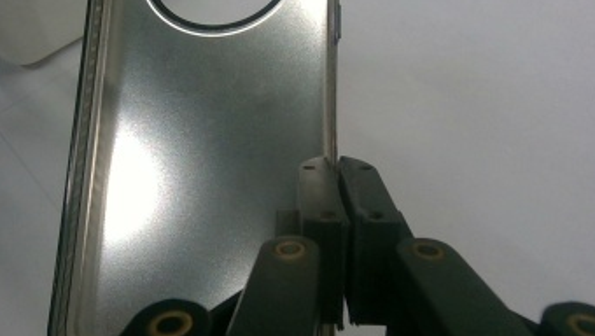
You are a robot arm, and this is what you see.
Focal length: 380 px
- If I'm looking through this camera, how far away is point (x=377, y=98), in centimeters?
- 25.1 cm
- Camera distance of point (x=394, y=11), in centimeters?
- 29.5 cm
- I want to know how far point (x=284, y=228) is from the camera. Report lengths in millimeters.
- 88 mm
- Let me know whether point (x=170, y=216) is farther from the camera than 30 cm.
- no
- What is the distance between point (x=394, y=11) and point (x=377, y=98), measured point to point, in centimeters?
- 9.1 cm
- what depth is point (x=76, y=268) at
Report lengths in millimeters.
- 112 mm
